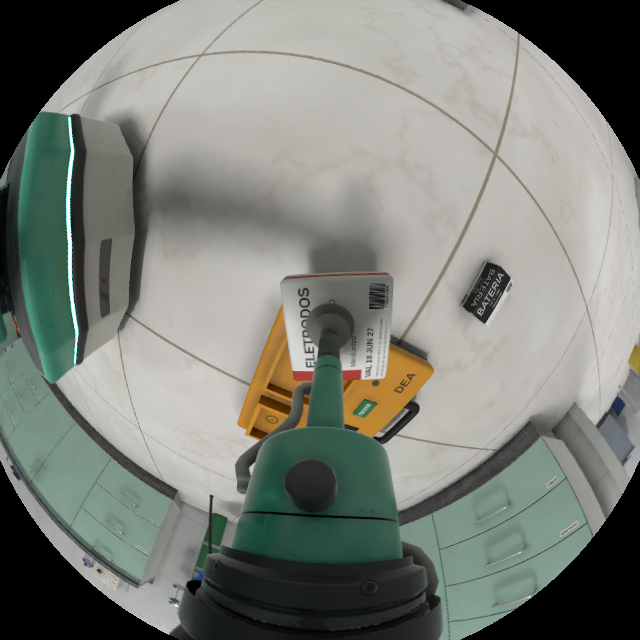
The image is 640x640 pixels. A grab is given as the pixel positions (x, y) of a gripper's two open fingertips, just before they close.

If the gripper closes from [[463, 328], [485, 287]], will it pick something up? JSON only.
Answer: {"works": false, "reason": "finger_hits_object"}

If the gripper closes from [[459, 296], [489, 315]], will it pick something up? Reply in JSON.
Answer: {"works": true}

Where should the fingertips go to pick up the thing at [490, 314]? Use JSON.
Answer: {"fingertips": [[458, 298], [480, 325]]}

